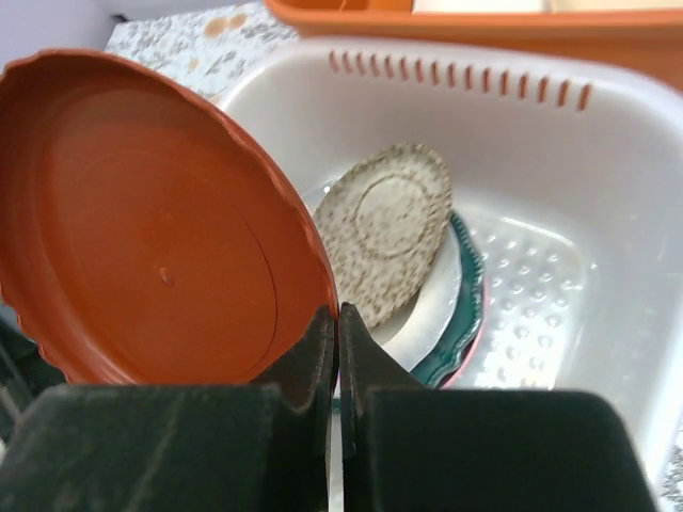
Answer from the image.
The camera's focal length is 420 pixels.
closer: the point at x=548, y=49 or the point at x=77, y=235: the point at x=77, y=235
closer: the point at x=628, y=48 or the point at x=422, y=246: the point at x=628, y=48
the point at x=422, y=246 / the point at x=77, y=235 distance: 220 millimeters
